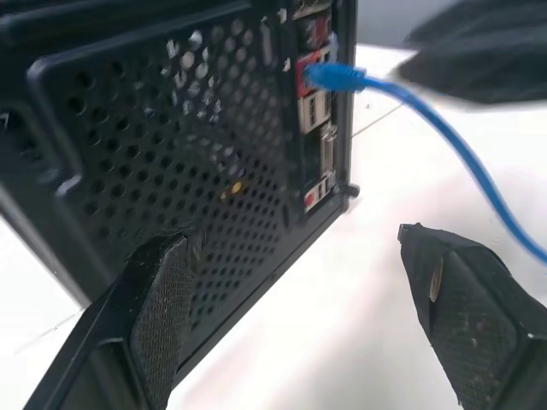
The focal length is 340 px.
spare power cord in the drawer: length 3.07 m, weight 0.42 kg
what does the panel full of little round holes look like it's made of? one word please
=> metal
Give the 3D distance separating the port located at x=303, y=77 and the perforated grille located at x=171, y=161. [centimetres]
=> 8.8 cm
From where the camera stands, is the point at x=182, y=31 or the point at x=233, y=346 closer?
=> the point at x=182, y=31
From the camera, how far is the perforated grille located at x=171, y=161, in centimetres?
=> 13.0 cm
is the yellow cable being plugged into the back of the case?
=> there's no yellow cable in view, the one by the ports is blue.
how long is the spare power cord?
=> 3.07 m
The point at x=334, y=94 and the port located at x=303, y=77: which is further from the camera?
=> the point at x=334, y=94
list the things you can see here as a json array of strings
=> ["black case with a perforated panel", "blue cable", "row of ports", "black gripper fingers", "white surface"]
